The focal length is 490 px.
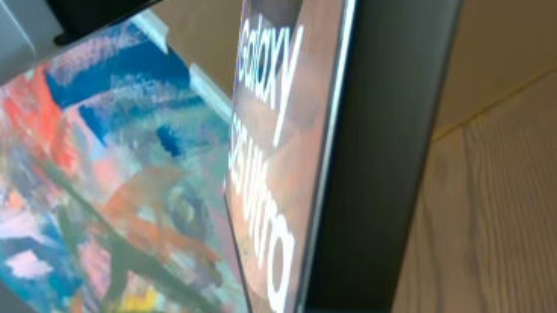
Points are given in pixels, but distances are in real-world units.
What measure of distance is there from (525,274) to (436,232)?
0.500 ft

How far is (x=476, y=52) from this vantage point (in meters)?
0.700

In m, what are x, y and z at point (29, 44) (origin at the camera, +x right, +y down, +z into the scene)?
(-0.104, -0.046, 0.204)

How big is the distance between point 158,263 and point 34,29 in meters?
0.993

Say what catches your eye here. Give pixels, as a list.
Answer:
- phone (300,158)

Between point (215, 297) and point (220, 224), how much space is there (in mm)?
228

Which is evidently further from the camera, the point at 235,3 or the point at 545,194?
the point at 235,3

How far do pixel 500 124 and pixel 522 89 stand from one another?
71 mm

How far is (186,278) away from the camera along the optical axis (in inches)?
44.45

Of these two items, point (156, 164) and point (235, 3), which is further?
point (156, 164)

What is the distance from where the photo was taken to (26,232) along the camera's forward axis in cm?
119.0

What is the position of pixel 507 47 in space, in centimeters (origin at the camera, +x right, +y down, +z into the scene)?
(30.8, -14.5, 68.6)

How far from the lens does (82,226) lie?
1.123 m

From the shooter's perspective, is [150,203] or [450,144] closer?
[450,144]

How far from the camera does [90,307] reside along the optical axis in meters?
1.295

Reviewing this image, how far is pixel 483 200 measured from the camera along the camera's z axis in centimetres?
56.4

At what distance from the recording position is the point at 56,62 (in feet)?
2.970

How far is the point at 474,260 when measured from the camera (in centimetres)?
49.6
